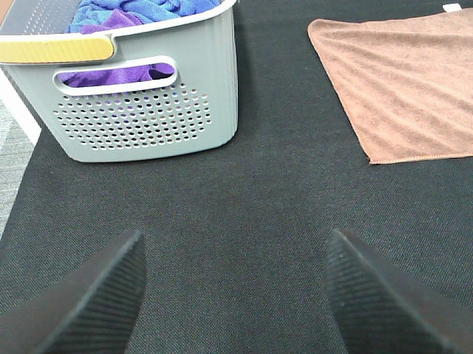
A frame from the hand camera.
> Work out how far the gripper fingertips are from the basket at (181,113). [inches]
12.5
